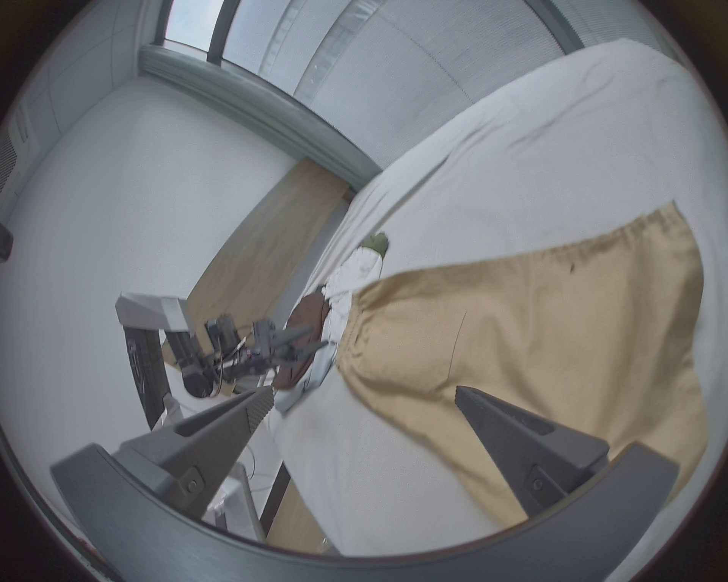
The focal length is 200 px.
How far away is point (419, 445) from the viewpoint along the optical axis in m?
0.185

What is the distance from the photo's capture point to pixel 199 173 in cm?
84.6

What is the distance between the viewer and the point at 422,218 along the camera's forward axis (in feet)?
1.452

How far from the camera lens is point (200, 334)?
73.8cm

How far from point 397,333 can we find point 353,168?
1.292m

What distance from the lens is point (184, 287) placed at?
753 mm

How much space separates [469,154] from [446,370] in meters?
0.528

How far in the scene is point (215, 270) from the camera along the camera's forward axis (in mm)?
827

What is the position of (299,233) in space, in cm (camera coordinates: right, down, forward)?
(-37.1, -33.6, 108.6)

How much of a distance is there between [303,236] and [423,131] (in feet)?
3.109

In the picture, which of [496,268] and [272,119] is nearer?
[496,268]

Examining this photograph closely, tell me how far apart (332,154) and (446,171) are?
0.983 m

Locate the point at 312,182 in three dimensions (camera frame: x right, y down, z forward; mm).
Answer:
(-343, -737, 1194)

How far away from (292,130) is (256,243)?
2.602ft

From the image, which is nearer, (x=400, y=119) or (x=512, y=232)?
(x=512, y=232)

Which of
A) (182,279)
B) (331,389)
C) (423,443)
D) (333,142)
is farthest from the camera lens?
(333,142)

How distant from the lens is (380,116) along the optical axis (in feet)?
3.079

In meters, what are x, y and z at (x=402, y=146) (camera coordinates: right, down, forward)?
(0.244, -0.914, 1.056)

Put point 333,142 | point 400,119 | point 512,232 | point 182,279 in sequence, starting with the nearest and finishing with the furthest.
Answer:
point 512,232
point 182,279
point 400,119
point 333,142

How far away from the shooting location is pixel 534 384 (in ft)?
0.410

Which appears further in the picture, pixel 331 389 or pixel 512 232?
pixel 331 389

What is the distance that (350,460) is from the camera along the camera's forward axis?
0.236 meters

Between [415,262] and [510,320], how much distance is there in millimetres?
239
